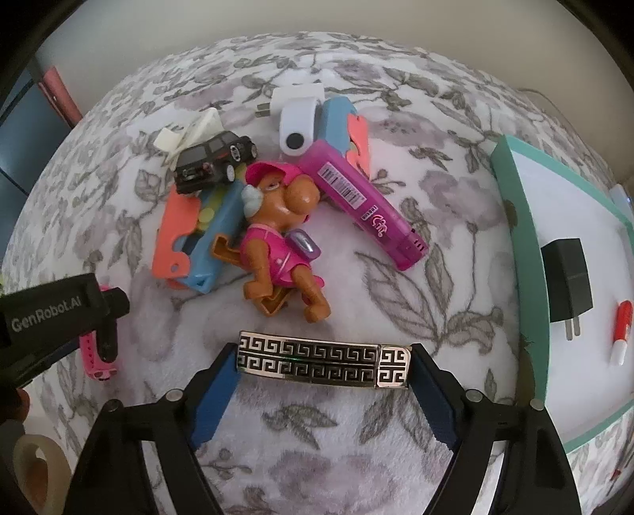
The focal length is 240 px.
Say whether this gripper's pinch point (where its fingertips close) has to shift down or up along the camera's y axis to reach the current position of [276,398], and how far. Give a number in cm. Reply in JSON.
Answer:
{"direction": "down", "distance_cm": 2.3}

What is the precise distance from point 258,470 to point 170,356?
0.268 ft

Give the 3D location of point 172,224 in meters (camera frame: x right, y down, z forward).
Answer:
(-0.087, -0.032, 0.122)

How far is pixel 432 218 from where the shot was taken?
139 mm

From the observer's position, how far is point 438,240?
13.4cm

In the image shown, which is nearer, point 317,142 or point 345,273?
point 317,142

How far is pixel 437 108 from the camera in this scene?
0.18 m

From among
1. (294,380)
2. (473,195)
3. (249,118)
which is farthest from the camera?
(249,118)

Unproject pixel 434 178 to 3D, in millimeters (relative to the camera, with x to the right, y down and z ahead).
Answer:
(79, -71, 148)

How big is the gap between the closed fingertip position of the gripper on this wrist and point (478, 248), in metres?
0.11

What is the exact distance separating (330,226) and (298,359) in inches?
3.01

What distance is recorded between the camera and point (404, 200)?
14.3 centimetres

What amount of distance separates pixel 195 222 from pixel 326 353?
101mm

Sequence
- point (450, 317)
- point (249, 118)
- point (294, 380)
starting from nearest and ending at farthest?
1. point (294, 380)
2. point (450, 317)
3. point (249, 118)

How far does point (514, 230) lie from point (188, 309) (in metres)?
0.21

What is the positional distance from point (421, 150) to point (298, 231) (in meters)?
0.12

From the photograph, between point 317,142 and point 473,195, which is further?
point 473,195

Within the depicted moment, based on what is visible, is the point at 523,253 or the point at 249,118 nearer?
the point at 523,253

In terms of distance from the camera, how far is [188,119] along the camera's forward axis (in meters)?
0.19

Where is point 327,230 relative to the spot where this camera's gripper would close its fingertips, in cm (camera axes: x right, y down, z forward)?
(0.3, -6.5, 0.9)

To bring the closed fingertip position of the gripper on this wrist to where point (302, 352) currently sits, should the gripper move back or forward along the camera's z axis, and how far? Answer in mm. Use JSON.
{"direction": "back", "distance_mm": 26}

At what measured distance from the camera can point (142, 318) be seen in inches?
4.94

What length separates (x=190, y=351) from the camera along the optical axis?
119mm

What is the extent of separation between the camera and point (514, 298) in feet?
0.40

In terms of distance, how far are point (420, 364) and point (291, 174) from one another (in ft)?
0.34

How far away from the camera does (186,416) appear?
0.06 metres

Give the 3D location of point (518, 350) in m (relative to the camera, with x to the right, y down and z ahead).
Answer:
(0.123, 0.044, 0.110)
